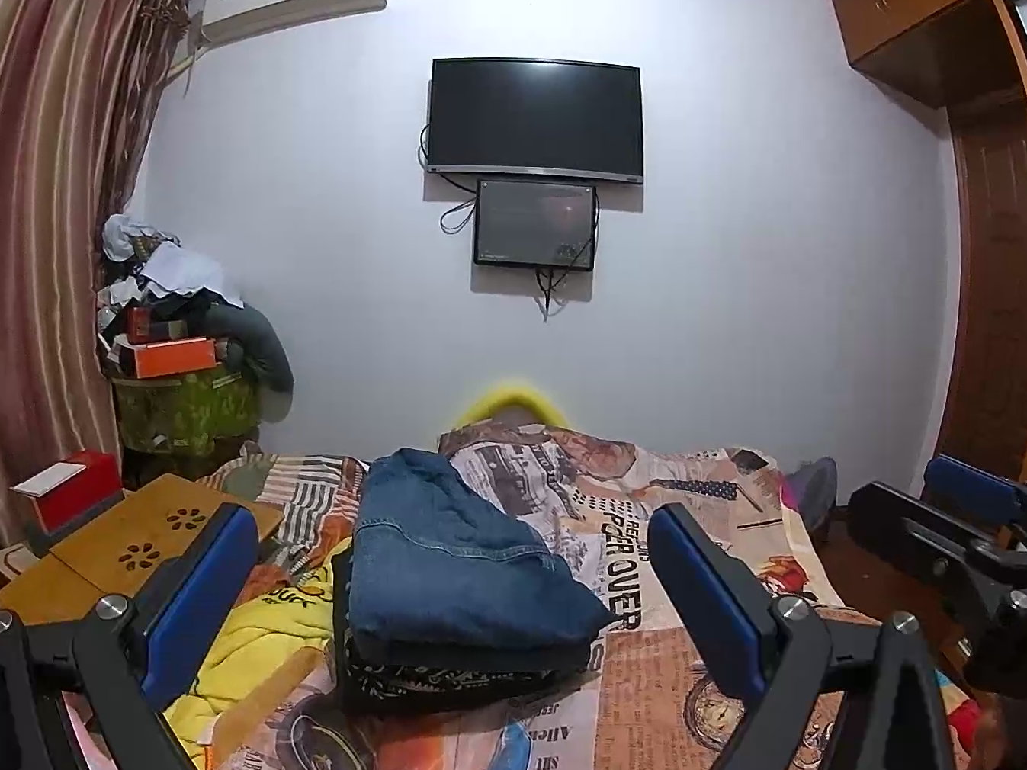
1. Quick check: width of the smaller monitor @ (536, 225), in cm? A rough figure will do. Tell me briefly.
The width of the smaller monitor @ (536, 225) is 40 centimeters.
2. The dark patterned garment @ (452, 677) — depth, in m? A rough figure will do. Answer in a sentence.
Looking through the camera, the dark patterned garment @ (452, 677) is about 0.37 meters away.
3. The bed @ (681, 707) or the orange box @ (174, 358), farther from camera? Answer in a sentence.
Given the bed @ (681, 707) and the orange box @ (174, 358), the farther one from the lens is the orange box.
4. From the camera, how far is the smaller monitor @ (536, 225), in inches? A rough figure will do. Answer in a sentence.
Seen from the camera, the smaller monitor @ (536, 225) lies at a depth of 57 inches.
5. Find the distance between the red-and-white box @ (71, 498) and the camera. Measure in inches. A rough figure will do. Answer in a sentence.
The red-and-white box @ (71, 498) lies at roughly 29 inches from the camera.
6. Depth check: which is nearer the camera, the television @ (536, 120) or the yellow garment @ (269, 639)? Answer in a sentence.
In the comparison between the television @ (536, 120) and the yellow garment @ (269, 639), the closer to the camera is the yellow garment.
